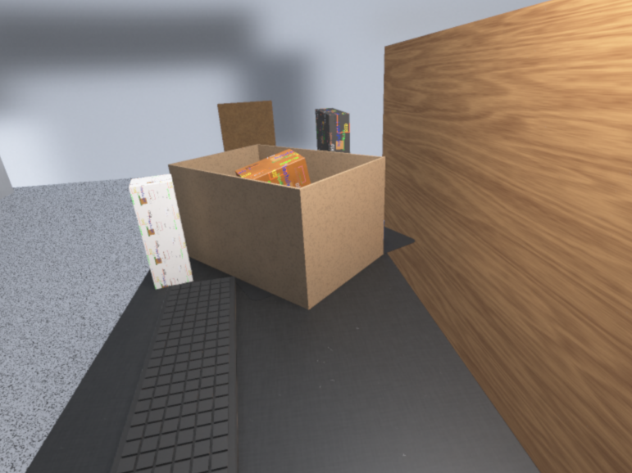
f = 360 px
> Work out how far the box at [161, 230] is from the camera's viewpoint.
about 69.6 cm
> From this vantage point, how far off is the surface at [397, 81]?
about 123.5 cm
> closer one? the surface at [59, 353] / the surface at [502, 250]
the surface at [502, 250]
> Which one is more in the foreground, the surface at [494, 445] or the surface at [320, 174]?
the surface at [494, 445]
